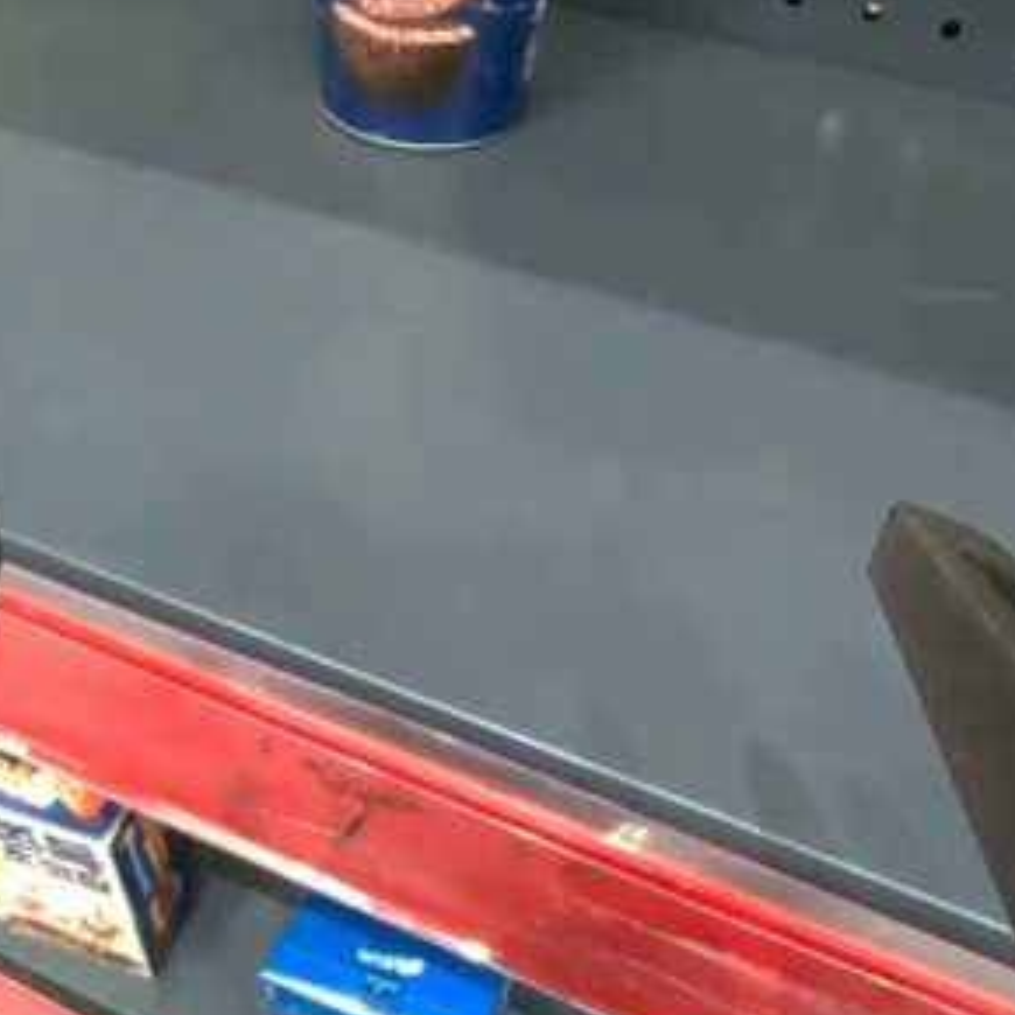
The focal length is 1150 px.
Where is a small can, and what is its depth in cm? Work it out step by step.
Position in the image: (432, 5)
Edge pixels: (320, 45), (533, 45)
Size in pixels = 533 − 320 = 213 px
True size ≈ 6.3 cm
Depth = focal length × true size ÷ size in pixels = 1150 × 6.3 ÷ 213 = 34.0 cm
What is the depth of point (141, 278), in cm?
30.8
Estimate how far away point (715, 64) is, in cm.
38.4
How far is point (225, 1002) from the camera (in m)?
0.52
